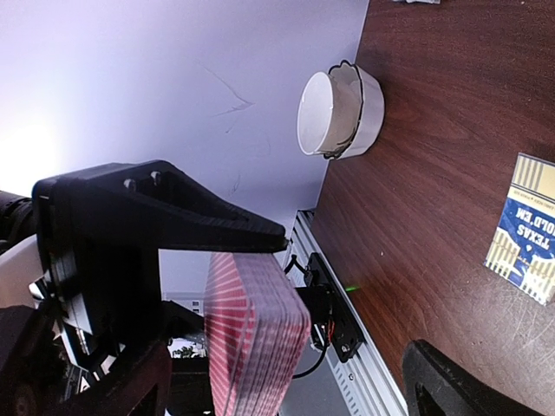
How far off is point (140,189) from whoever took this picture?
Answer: About 11.2 centimetres from the camera.
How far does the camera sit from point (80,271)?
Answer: 9.4 centimetres or so.
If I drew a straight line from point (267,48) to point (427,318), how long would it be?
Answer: It's about 44.3 centimetres.
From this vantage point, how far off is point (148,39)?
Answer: Somewhere near 37.8 centimetres.
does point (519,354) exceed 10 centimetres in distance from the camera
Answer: Yes.
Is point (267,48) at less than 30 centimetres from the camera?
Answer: No.
